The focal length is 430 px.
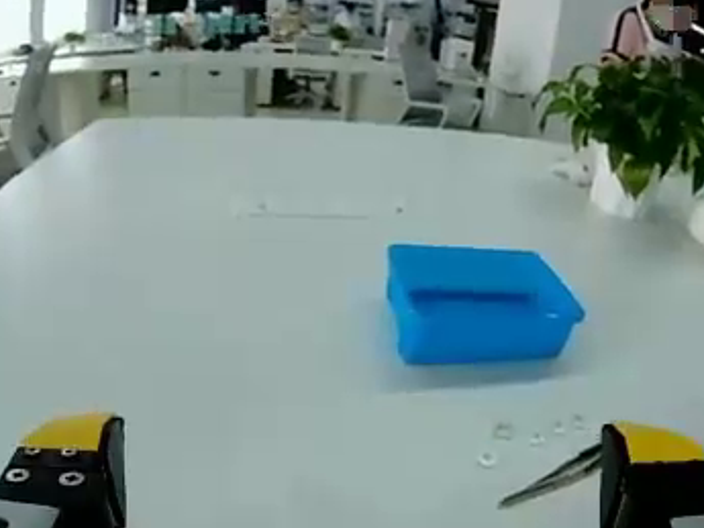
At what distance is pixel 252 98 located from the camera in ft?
8.966

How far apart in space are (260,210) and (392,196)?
0.214 m

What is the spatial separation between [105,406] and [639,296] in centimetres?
59.3

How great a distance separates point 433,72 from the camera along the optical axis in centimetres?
239.3

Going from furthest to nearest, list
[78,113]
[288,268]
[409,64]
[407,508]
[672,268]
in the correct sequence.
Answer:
[78,113], [409,64], [672,268], [288,268], [407,508]

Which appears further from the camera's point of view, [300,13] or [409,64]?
[300,13]

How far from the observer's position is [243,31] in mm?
4323

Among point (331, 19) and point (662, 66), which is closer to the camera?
point (662, 66)

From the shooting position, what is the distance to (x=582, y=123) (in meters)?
0.689

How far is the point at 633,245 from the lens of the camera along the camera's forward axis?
0.599 metres

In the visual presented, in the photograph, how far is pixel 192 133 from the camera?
88.2 centimetres

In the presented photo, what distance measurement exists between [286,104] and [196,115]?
208.1 cm

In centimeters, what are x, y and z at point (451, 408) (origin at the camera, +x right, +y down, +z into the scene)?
(7.7, 11.5, 32.0)

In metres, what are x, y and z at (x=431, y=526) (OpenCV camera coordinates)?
(0.047, 0.166, 0.231)

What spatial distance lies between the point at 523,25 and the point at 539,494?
3.275 m

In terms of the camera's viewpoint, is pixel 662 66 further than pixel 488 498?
Yes

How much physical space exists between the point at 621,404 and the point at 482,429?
0.141 metres

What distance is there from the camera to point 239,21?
4270 millimetres

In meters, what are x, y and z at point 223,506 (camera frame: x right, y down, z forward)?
(-0.080, 0.153, 0.230)

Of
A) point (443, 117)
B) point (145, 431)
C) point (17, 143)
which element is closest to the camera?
point (145, 431)

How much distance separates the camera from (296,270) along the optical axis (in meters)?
0.467

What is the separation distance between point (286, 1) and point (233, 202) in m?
5.013

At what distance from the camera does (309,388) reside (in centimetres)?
32.7
